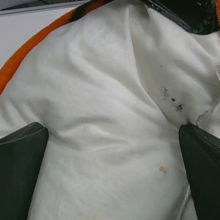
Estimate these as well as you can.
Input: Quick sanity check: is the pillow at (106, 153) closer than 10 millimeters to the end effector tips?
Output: nope
